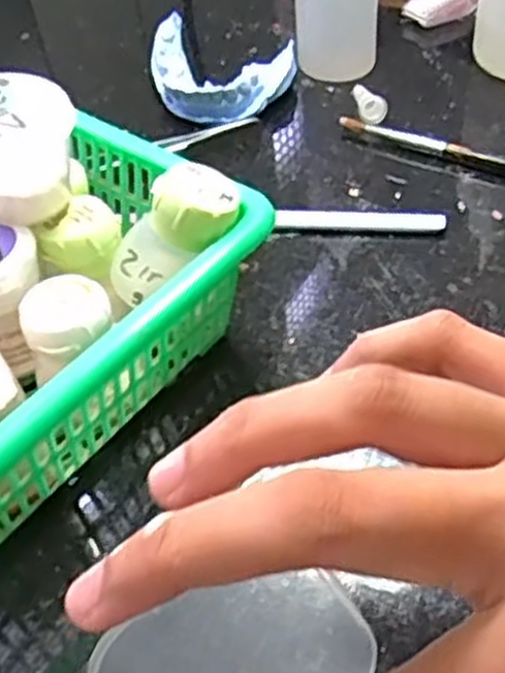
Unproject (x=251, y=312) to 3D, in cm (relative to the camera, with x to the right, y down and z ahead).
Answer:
(0.1, -0.9, 30.2)

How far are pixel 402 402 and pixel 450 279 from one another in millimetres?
167

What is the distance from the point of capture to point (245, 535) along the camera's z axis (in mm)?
144

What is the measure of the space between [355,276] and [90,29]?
0.234 meters

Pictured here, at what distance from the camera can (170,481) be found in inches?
6.44

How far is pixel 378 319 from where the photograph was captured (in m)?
0.295

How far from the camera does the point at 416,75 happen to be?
0.394 meters

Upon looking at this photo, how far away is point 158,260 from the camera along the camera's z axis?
25.2 centimetres

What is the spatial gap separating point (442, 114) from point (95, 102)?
16.9cm

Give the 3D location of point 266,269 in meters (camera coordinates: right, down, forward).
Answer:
(0.007, -0.026, 0.314)

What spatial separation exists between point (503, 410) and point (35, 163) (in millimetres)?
161

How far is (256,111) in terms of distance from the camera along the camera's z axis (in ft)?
1.235

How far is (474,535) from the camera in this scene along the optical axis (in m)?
0.141

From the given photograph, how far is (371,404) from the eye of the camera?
14.7cm

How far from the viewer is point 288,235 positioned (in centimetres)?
32.5

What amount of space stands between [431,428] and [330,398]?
0.064 feet

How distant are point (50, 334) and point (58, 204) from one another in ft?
0.159

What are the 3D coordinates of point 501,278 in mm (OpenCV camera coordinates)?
(96, -22, 301)
